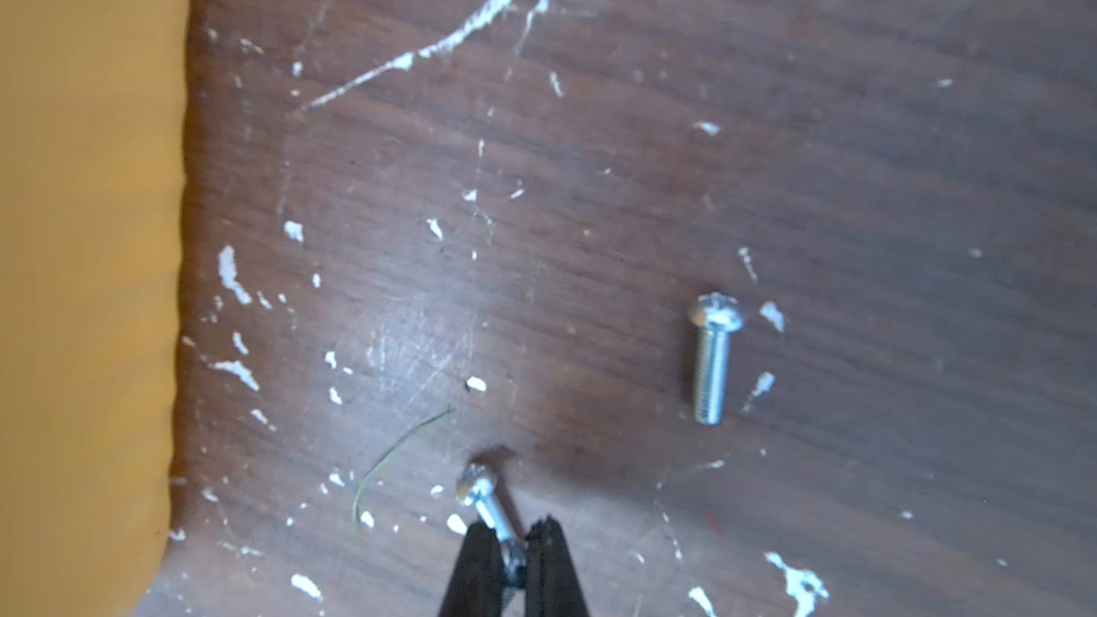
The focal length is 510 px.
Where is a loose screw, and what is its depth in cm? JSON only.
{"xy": [709, 362], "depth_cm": 9.8}
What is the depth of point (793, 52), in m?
0.09
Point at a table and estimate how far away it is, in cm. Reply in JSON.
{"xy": [838, 57], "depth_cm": 8.5}
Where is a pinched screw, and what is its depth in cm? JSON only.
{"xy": [488, 503], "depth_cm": 11.2}
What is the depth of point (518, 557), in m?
0.11
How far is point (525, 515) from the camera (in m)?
0.12
